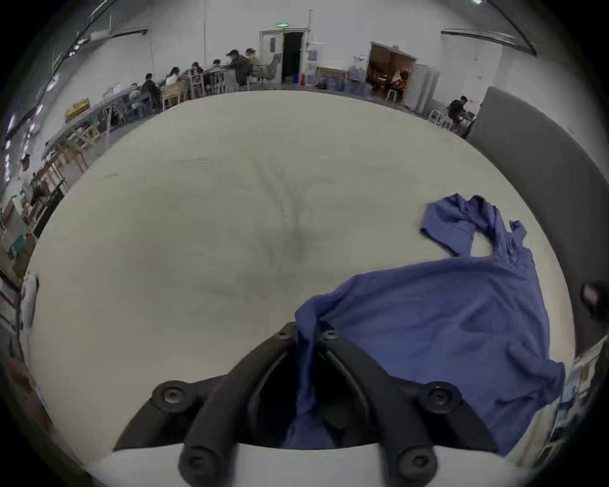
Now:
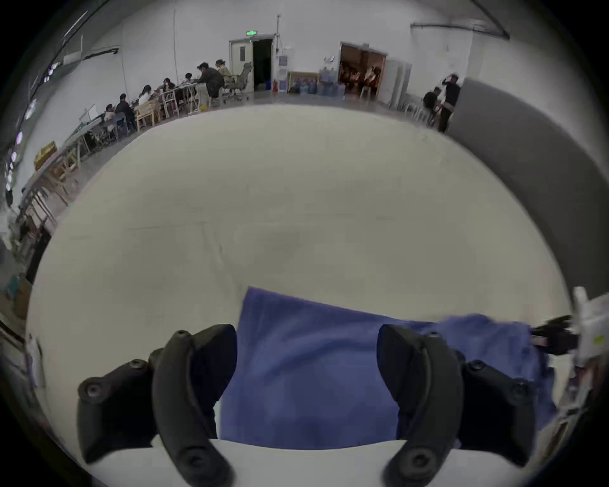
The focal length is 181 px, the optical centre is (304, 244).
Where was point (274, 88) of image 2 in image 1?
[302, 81]
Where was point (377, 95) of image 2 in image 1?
[403, 99]
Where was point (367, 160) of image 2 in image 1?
[395, 137]
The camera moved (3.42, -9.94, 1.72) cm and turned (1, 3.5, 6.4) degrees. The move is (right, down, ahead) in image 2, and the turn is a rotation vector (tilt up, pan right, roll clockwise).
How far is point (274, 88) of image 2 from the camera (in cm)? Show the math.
Match in image 1: (302, 81)
Lens distortion: too large to triangulate
Depth by eye ≈ 433.6 cm
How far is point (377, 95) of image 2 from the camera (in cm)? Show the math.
Match in image 1: (403, 99)
Lens distortion: too large to triangulate
Depth by eye ≈ 475.3 cm
